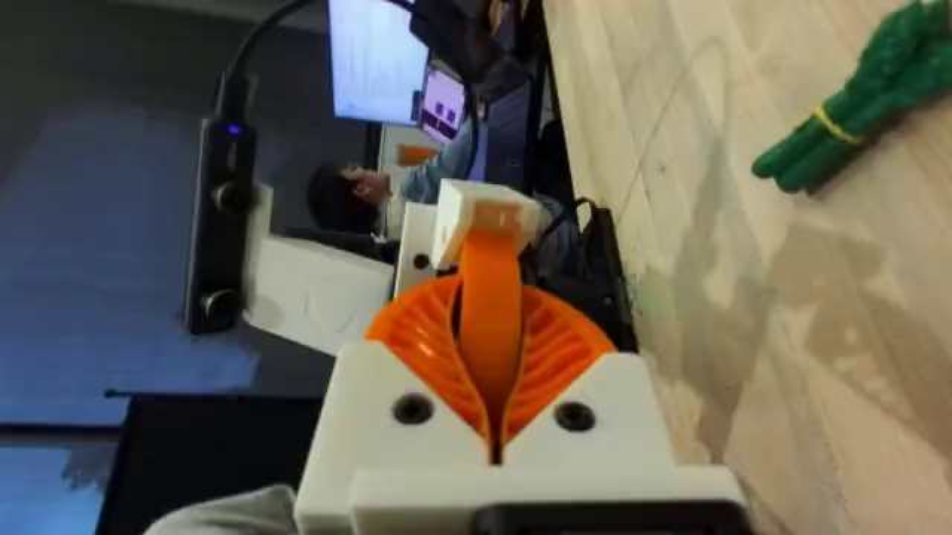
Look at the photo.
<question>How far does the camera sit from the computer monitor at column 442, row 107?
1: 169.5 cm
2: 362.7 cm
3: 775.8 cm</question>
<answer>1</answer>
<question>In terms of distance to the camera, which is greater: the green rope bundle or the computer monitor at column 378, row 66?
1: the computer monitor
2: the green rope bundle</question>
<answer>1</answer>
